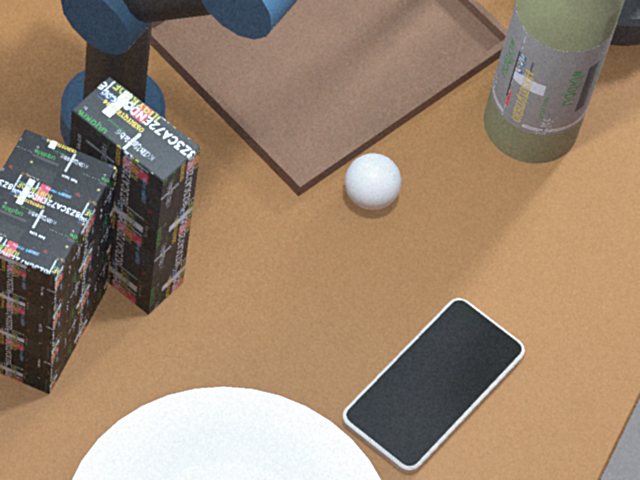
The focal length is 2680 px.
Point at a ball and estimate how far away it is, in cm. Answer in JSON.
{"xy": [373, 181], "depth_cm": 201.9}
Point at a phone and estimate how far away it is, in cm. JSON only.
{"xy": [433, 385], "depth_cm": 196.9}
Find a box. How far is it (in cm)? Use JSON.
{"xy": [51, 254], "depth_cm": 180.4}
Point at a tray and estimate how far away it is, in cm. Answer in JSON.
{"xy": [330, 74], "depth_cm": 211.1}
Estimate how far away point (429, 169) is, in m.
2.08
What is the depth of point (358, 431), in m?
1.94
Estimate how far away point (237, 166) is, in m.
2.06
